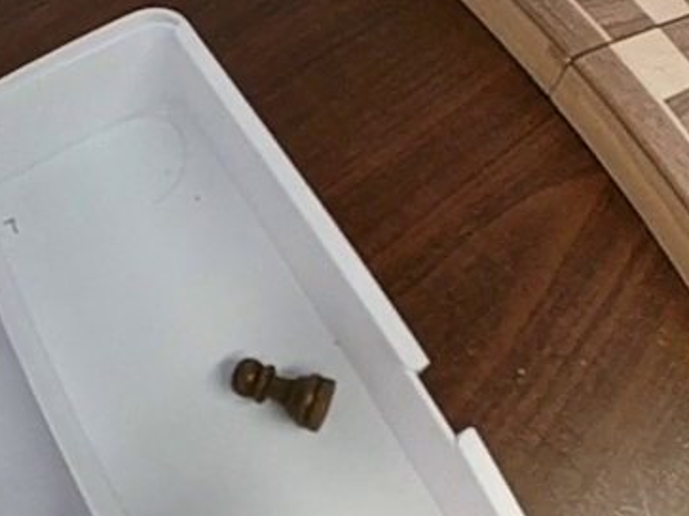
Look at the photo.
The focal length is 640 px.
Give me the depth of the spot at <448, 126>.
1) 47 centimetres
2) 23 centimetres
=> 2) 23 centimetres
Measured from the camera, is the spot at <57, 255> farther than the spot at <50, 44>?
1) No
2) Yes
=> 1) No
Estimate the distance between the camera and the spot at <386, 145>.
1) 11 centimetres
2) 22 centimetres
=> 2) 22 centimetres
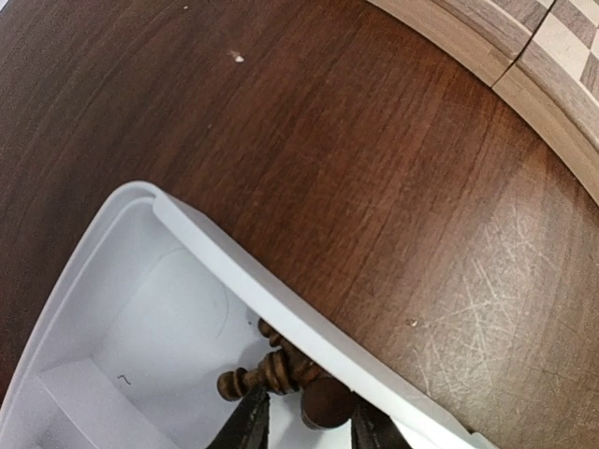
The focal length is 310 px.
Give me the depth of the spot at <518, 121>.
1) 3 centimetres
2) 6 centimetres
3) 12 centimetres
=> 3) 12 centimetres
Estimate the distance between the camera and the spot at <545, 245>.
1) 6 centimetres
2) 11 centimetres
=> 2) 11 centimetres
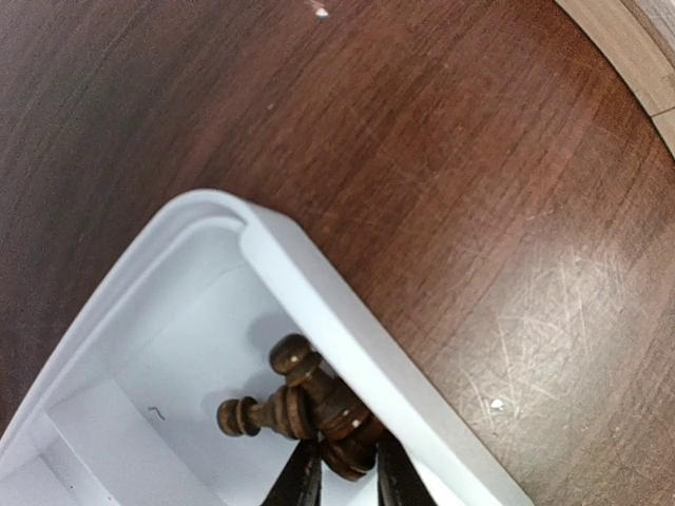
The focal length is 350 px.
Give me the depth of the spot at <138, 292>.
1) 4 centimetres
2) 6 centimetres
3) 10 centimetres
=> 2) 6 centimetres
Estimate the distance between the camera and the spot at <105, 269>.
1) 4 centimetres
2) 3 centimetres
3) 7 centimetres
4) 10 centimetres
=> 4) 10 centimetres
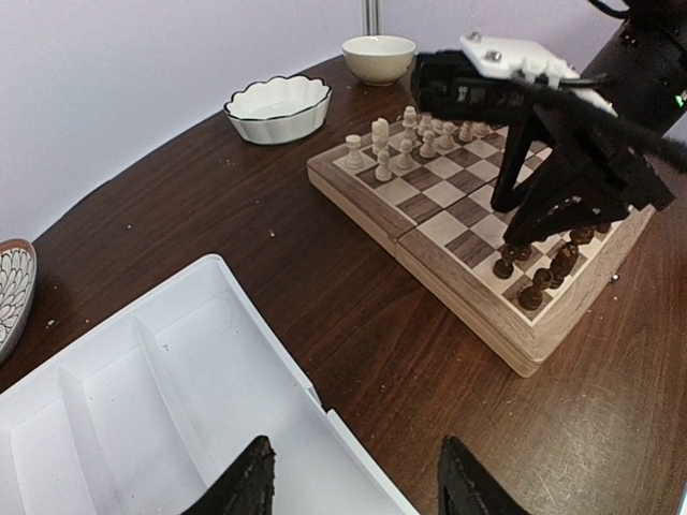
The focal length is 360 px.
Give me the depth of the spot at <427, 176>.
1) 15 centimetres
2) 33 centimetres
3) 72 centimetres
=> 2) 33 centimetres
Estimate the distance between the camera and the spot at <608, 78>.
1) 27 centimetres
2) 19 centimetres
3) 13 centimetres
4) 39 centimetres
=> 3) 13 centimetres
